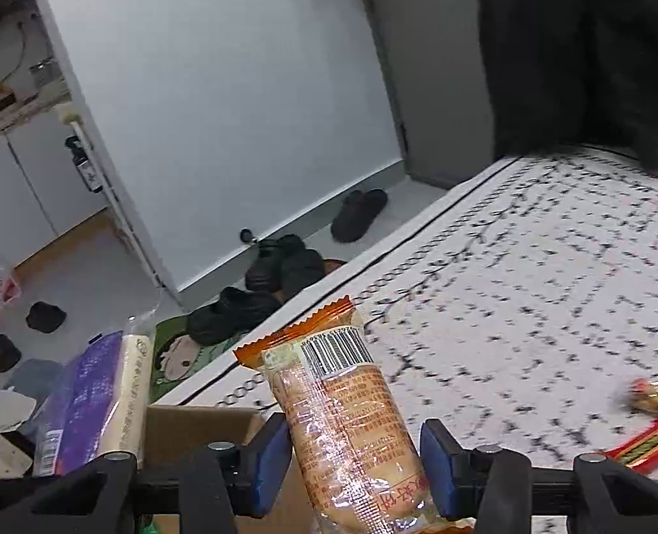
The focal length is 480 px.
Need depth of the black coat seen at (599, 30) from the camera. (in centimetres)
43.4
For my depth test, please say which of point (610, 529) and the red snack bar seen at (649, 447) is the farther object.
red snack bar seen at (649, 447)
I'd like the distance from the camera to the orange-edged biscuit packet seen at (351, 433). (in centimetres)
11.7
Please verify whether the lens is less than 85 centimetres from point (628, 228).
yep
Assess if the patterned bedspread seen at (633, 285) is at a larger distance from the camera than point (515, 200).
nope
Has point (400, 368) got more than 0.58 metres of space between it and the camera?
nope
